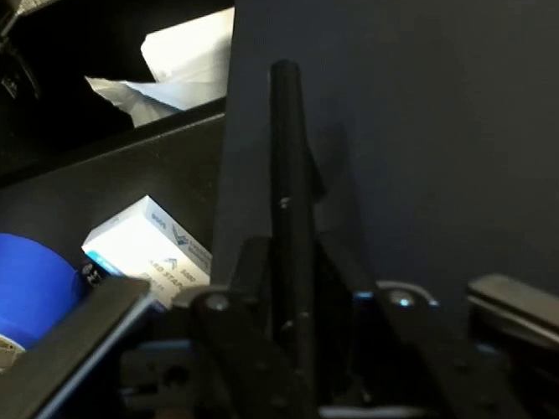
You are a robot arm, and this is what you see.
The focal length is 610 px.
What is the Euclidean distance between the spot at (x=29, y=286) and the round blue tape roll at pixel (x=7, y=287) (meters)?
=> 0.016
